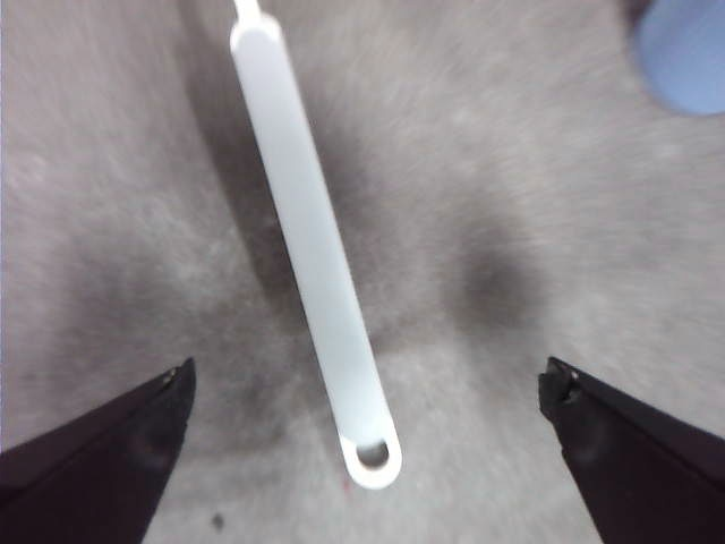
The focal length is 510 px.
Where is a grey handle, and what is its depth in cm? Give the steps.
Location: (309, 234)
Endpoints: (288, 250), (340, 235)
Size in the image = √((340 - 288)² + (250 - 235)²) = 54 px
Real size ≈ 2.0 cm
Depth = focal length × real size / size in the image = 510 × 2.0 / 54 = 18.9 cm
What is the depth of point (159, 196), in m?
0.191
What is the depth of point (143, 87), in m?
0.199
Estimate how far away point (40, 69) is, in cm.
19.6
